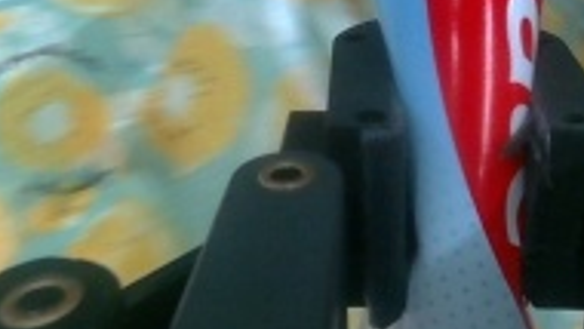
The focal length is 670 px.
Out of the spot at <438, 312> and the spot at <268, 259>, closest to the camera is the spot at <268, 259>.
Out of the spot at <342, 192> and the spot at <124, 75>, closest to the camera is the spot at <342, 192>.
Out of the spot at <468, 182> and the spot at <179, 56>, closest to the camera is the spot at <468, 182>.
